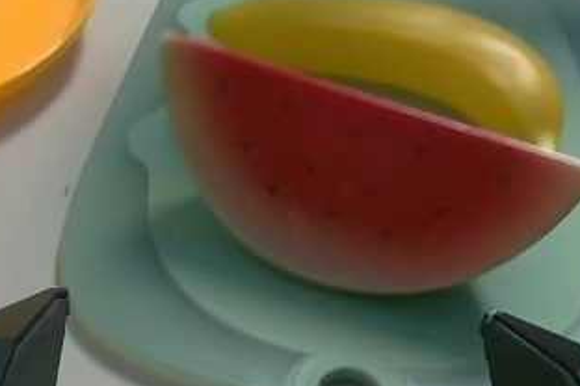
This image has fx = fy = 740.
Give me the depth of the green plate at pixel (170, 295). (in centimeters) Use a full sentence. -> From the lens, the green plate at pixel (170, 295) is about 24.0 centimeters away.
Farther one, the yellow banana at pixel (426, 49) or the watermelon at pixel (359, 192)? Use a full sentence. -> Between the yellow banana at pixel (426, 49) and the watermelon at pixel (359, 192), the object deeper in the scene is the yellow banana.
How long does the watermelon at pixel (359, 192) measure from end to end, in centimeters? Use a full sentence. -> The longest measurement of the watermelon at pixel (359, 192) is around 10.9 centimeters.
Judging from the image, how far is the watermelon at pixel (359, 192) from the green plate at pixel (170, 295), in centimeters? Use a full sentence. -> Between the watermelon at pixel (359, 192) and the green plate at pixel (170, 295), the distance is 7.0 centimeters.
